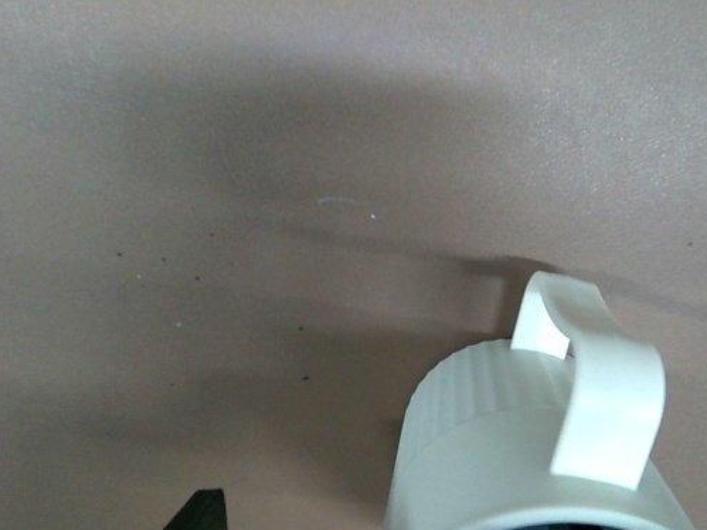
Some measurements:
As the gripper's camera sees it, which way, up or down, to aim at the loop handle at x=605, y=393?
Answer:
Up, as the camera sees it.
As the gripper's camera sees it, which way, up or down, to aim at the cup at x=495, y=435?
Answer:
Up, as the camera sees it.
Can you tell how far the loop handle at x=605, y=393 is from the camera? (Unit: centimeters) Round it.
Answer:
I'd say 10 cm.
